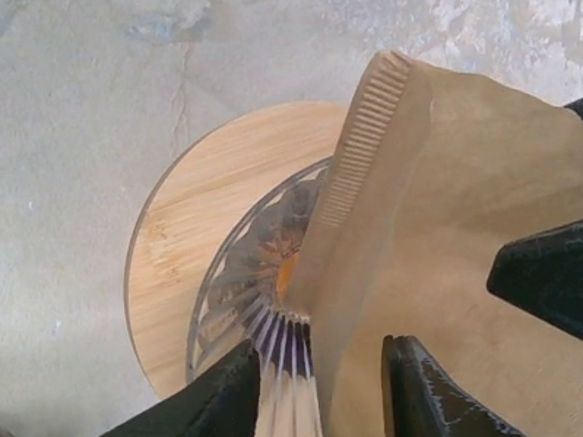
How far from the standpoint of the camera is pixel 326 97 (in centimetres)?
35.9

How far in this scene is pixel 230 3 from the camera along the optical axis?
33.8 centimetres

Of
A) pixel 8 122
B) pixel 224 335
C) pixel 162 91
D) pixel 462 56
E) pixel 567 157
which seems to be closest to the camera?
pixel 567 157

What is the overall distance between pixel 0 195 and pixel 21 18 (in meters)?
0.081

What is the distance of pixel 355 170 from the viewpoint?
0.510ft

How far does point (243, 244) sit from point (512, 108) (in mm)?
91

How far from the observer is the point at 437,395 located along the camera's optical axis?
0.329 feet

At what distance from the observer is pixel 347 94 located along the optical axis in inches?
14.33

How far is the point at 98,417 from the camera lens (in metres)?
0.317

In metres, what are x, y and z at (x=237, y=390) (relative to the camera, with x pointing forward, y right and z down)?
(0.117, -0.010, 0.032)

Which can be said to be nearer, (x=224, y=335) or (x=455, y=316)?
(x=455, y=316)

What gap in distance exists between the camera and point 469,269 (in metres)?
0.147

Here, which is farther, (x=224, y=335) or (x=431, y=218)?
(x=224, y=335)

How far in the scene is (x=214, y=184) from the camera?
0.623 ft

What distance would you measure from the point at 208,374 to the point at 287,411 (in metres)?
0.095

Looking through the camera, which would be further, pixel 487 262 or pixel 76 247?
pixel 76 247

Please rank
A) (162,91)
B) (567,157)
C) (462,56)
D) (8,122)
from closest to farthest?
(567,157) < (8,122) < (162,91) < (462,56)

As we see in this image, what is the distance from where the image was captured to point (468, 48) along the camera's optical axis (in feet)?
1.289

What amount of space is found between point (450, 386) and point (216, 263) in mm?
101

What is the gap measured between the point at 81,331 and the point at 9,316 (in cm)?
3.2

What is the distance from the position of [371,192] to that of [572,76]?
1.109 feet

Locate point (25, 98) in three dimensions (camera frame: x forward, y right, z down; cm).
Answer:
(30.4, -12.0, -5.4)

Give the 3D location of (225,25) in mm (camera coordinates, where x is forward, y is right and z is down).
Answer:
(337, -33, -100)
